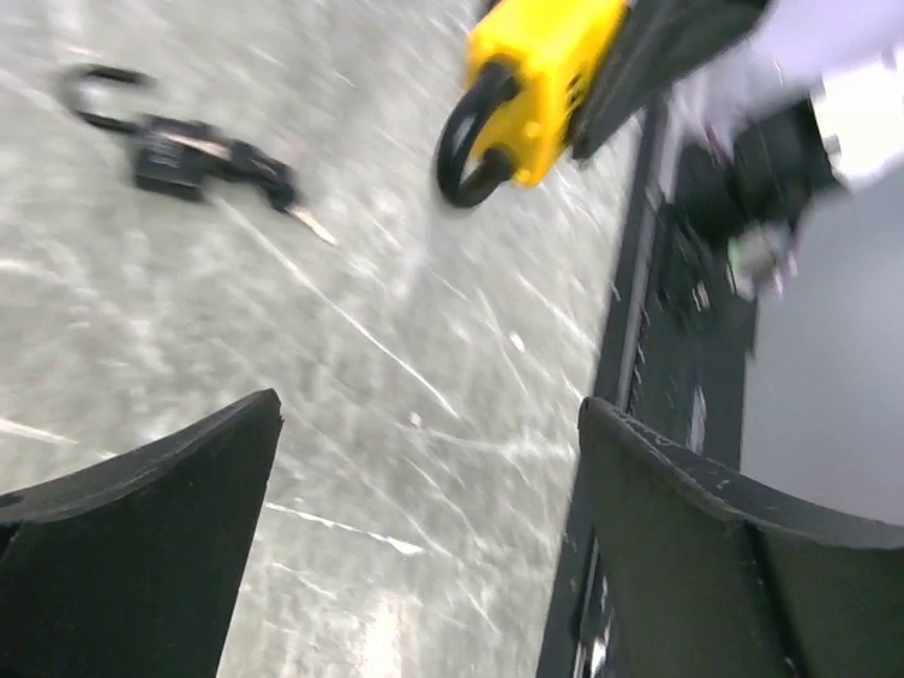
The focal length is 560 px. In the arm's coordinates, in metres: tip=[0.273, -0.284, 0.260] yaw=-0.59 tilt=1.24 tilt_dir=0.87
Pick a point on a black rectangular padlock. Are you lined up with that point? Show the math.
Black rectangular padlock: at (167, 168)
Where the gripper would land if lowered straight down: (332, 483)
Offset right in the picture ≈ -0.129 m
Offset up in the picture ≈ 0.195 m
Picture right, in the arm's axes = (cos(yaw), sin(yaw)) = (cos(-0.59), sin(-0.59)) = (0.831, -0.556)
Picture up, in the arm's axes = (-sin(yaw), cos(yaw)) = (0.556, 0.831)
Move = offset right · picture right + offset up · picture up = -0.129 · (0.831, -0.556) + 0.195 · (0.556, 0.831) = (0.001, 0.234) m
Goal = tip + move = (0.273, -0.284) + (0.001, 0.234) = (0.274, -0.050) m
Length of the move = √(0.001² + 0.234²) = 0.234 m
Lined up (within 0.02 m)? 0.234 ≥ 0.02, so no
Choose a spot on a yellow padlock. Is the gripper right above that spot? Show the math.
Yellow padlock: at (534, 50)
Where the gripper would land if lowered straight down: (332, 483)
Offset right in the picture ≈ 0.007 m
Offset up in the picture ≈ 0.069 m
Picture right, in the arm's axes = (cos(yaw), sin(yaw)) = (cos(-0.59), sin(-0.59)) = (0.831, -0.556)
Picture up, in the arm's axes = (-sin(yaw), cos(yaw)) = (0.556, 0.831)
Move = offset right · picture right + offset up · picture up = 0.007 · (0.831, -0.556) + 0.069 · (0.556, 0.831) = (0.044, 0.053) m
Goal = tip + move = (0.273, -0.284) + (0.044, 0.053) = (0.317, -0.231) m
Length of the move = √(0.044² + 0.053²) = 0.069 m
Lined up (within 0.02 m)? 0.069 ≥ 0.02, so no
